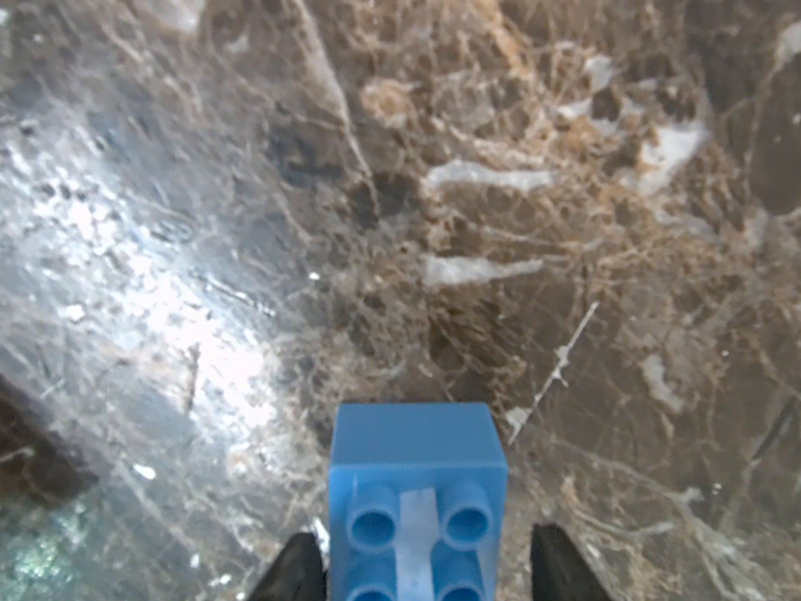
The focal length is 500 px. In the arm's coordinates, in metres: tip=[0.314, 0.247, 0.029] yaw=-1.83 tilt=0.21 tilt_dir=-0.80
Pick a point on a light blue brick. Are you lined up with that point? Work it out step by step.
Light blue brick: pixel (414, 447)
Spot straight below the gripper: (428, 560)
Gap right in the picture: about -0.002 m
Gap up in the picture: about 0.021 m
Picture right, in the arm's axes = (cos(yaw), sin(yaw)) = (cos(-1.83), sin(-1.83)) = (-0.256, -0.967)
Picture up, in the arm's axes = (-sin(yaw), cos(yaw)) = (0.967, -0.256)
Move = gap right * picture right + gap up * picture up = -0.002 * (-0.256, -0.967) + 0.021 * (0.967, -0.256) = (0.021, -0.003) m
Goal = tip + move = (0.314, 0.247) + (0.021, -0.003) = (0.335, 0.244) m
Length of the move = sqrt(0.021^2 + (-0.003)^2) = 0.021 m
Lined up (within 0.02 m)? 0.021 >= 0.02, so no
